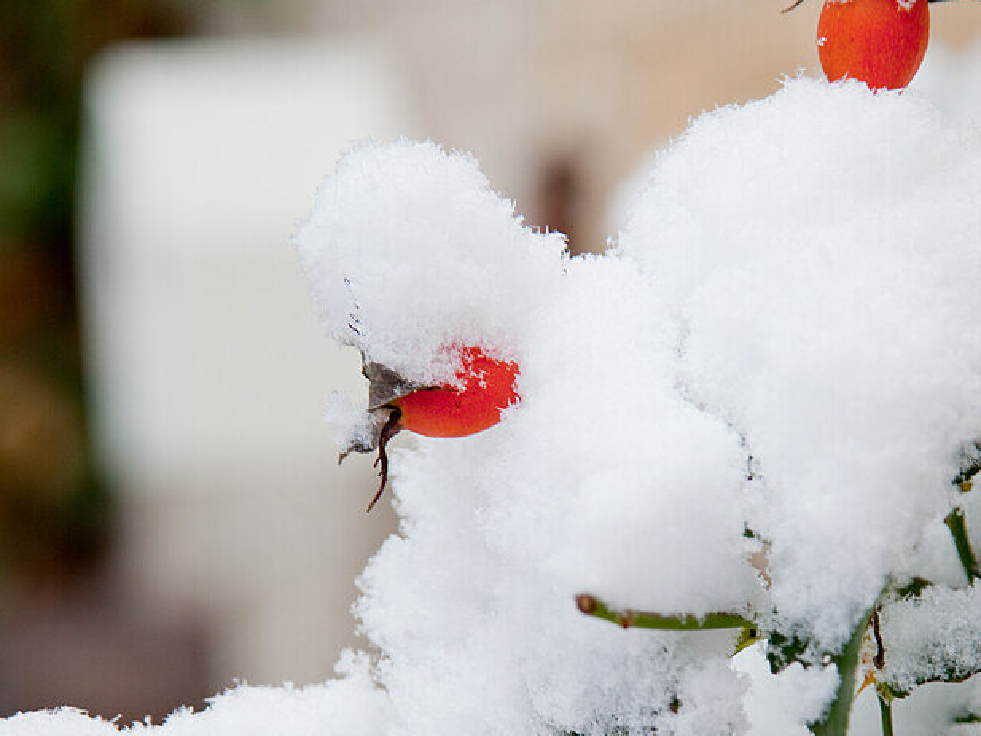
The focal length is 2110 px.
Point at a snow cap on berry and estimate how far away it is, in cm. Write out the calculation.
Position in the image: (422, 260)
Endpoints: (317, 201), (527, 321)
Size in pixels = √((527 − 317)² + (321 − 201)²) = 242 px
Actual size ≈ 2.6 cm
Depth = focal length × actual size ÷ size in pixels = 2110 × 2.6 ÷ 242 = 22.7 cm
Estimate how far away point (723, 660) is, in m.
0.23
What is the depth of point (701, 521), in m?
0.22
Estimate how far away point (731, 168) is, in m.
0.24
